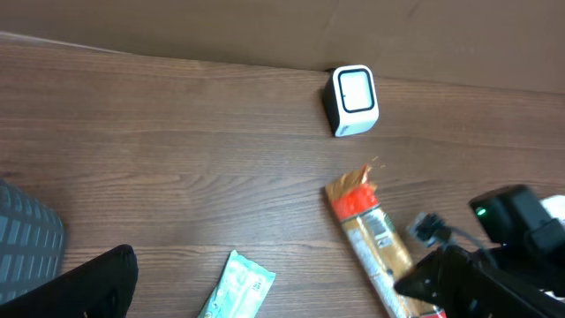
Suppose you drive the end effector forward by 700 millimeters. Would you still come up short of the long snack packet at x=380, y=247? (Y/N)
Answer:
N
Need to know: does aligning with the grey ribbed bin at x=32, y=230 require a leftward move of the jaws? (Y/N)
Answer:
Y
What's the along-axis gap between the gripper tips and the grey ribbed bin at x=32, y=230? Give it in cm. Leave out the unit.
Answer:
19.8
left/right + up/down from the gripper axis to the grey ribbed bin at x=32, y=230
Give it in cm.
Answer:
left: 30.4 / down: 15.5
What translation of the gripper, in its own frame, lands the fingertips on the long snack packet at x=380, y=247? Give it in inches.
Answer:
right: 6.3 / down: 10.6 / forward: 11.5
